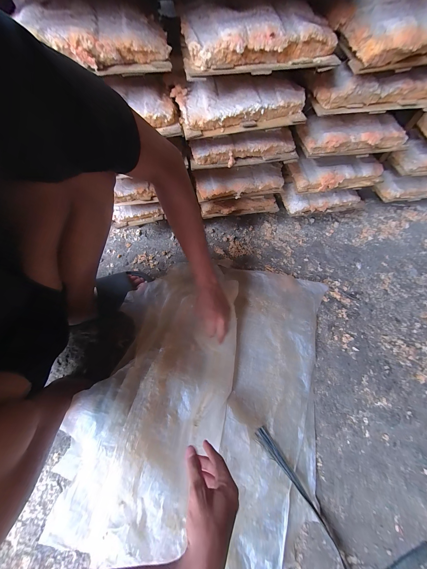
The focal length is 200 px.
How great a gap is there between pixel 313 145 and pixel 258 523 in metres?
0.73

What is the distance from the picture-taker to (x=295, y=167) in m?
0.50

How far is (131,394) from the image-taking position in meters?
0.40

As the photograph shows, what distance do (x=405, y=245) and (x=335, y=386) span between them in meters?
0.50

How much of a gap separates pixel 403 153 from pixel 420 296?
38.3 centimetres

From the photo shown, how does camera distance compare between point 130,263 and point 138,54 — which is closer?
point 138,54

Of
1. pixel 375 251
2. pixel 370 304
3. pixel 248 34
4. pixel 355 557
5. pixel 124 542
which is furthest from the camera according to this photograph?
pixel 375 251

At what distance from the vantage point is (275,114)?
1.151 ft

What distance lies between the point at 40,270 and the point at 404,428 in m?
0.75

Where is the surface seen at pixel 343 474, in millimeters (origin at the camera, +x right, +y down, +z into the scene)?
(265, 387, 398)

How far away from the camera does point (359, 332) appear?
0.51 m

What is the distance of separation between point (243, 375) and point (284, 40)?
574mm

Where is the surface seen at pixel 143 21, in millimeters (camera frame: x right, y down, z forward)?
(-102, -382, 284)

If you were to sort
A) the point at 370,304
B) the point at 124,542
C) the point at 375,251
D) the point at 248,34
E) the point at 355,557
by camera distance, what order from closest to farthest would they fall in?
the point at 248,34, the point at 124,542, the point at 355,557, the point at 370,304, the point at 375,251

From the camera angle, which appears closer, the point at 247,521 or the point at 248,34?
the point at 248,34

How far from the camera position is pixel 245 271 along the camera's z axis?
0.55 meters

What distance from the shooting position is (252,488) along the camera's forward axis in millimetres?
374

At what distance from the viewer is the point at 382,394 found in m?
0.45

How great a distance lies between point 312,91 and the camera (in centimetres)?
36.6

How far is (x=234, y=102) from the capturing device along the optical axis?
334mm

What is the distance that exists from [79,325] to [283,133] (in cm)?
66.9

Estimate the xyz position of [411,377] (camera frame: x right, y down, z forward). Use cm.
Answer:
(46.8, 22.0, 46.3)

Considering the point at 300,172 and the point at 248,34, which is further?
the point at 300,172
